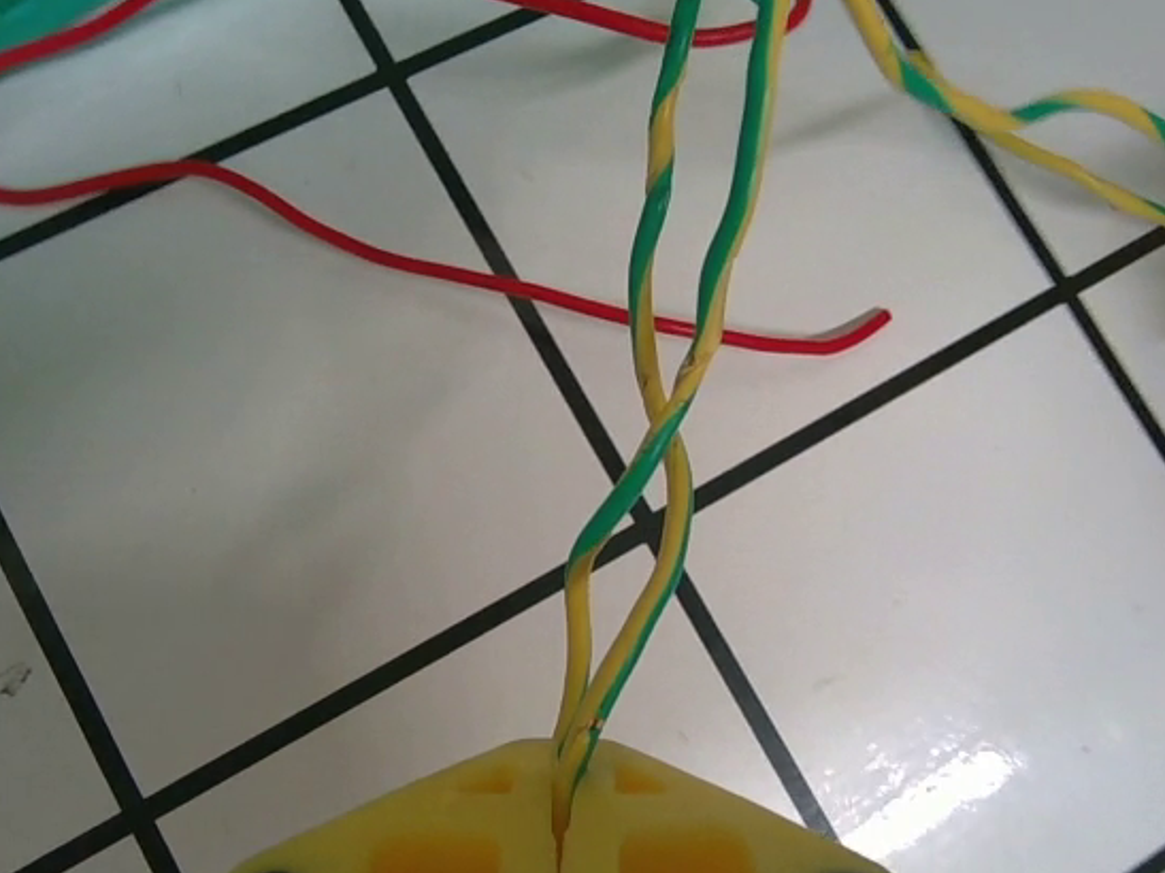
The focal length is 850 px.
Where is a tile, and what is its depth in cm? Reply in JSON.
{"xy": [970, 599], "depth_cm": 15.8}
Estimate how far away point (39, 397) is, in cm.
14.7
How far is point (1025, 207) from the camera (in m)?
0.171
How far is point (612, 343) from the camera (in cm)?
15.8
